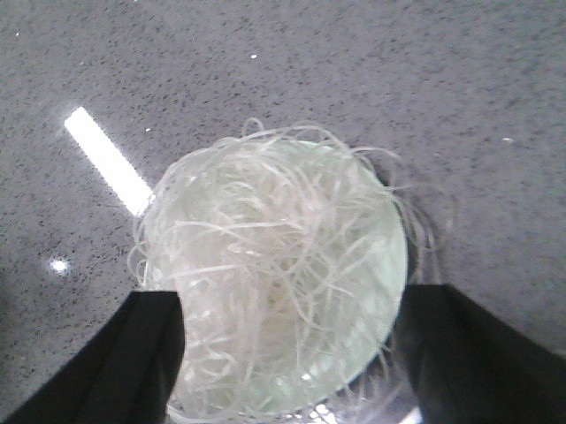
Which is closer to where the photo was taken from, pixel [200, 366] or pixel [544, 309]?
Pixel [544, 309]

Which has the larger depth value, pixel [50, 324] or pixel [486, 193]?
Pixel [50, 324]

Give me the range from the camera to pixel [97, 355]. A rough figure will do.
8 cm

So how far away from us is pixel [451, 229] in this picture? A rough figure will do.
26 cm

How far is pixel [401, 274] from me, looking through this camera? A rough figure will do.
26 cm

